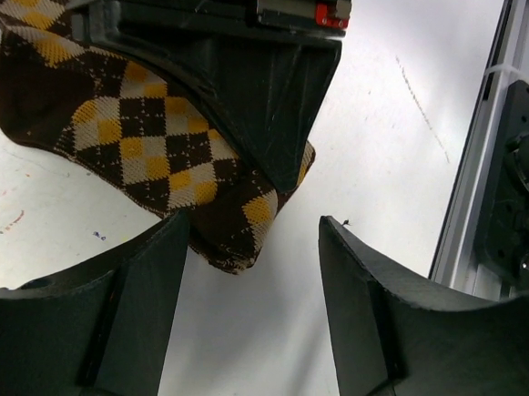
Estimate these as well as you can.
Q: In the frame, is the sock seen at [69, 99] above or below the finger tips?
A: above
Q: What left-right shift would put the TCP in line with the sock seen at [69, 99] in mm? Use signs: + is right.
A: -98
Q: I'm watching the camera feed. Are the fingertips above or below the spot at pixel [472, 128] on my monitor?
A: below
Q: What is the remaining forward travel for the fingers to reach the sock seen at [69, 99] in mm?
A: 67
